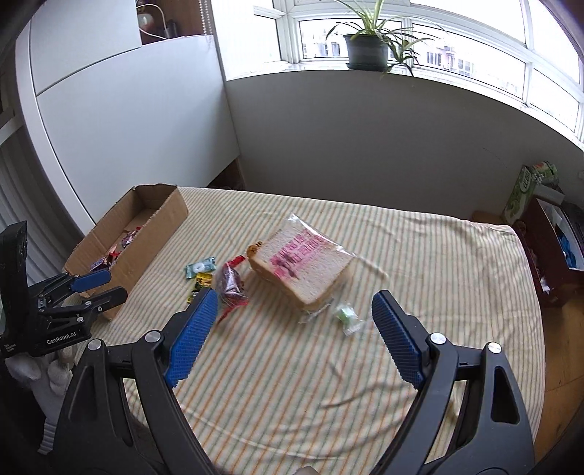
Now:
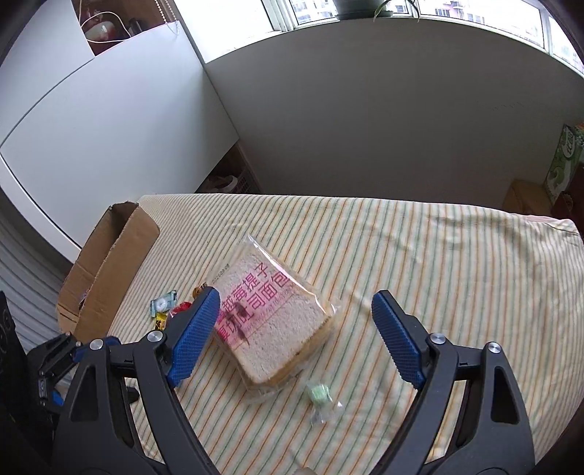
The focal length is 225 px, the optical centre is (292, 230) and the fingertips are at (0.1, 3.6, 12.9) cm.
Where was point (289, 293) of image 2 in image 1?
[323, 248]
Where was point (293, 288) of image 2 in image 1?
[326, 245]
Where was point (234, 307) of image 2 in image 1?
[284, 256]
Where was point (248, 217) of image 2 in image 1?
[276, 208]
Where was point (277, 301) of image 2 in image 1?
[316, 252]
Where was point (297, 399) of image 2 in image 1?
[329, 322]
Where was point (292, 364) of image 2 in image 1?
[329, 291]
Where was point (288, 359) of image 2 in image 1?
[328, 285]
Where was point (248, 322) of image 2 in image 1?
[296, 265]
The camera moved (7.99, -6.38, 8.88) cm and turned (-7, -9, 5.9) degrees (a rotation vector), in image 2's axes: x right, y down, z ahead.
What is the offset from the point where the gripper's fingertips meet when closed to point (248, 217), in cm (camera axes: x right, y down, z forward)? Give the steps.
Same point in image 1: (276, 208)
Lens distortion: small
Without the rotation = (276, 208) rotated by (7, 9, -5.9) degrees = (308, 180)
Parallax in x = 308 - 248 = 60 px
Pixels from centre = 308 - 292 = 16 px
Depth = (focal length * move right - pixels from centre * move ahead) / parallax = (225 * 7.99 - 16 * 8.88) / 60 = (1797.75 - 142.08) / 60 = 1655.67 / 60 = 27.6 cm
Right of the camera ≈ -5.6 cm
Down from the camera ≈ -1.7 cm
From the fingertips = (right, down, depth) - fingertips = (-5.6, -1.7, 27.6) - (0.1, 3.6, 12.9) = (-5.7, -5.3, 14.7) cm
Between the fingers? no
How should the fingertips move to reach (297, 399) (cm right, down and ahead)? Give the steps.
Same point in image 1: (329, 322)
Lens distortion: too large to triangulate
Depth by eye ≈ 13.7 cm
Right of the camera ≈ 0.3 cm
Down from the camera ≈ 12.9 cm
From the fingertips = (right, down, depth) - fingertips = (0.3, 12.9, 13.7) - (0.1, 3.6, 12.9) = (0.2, 9.3, 0.8) cm
Between the fingers? no
